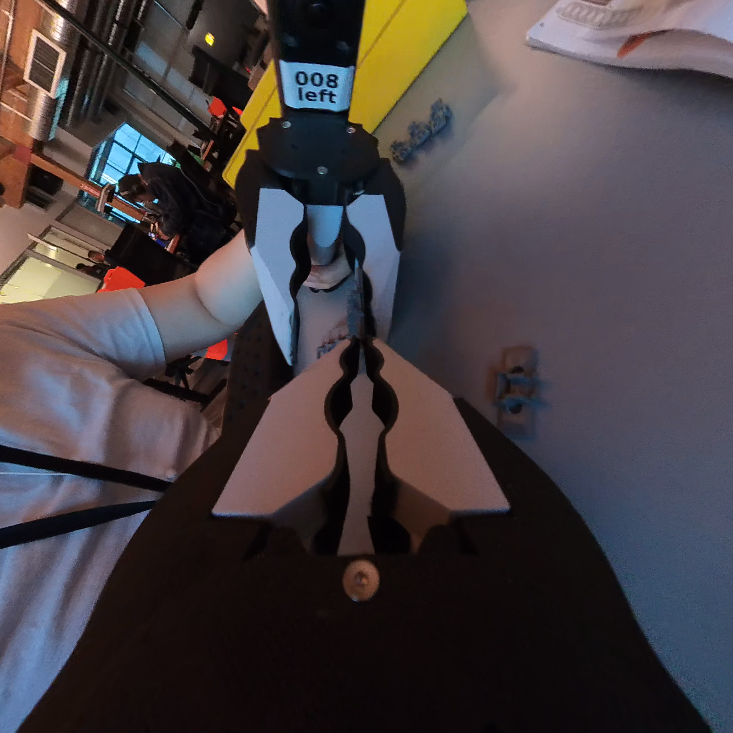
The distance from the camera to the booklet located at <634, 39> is 6 inches.
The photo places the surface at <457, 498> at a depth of 3 inches.
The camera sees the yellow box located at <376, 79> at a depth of 12 inches.
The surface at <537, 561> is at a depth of 2 inches.
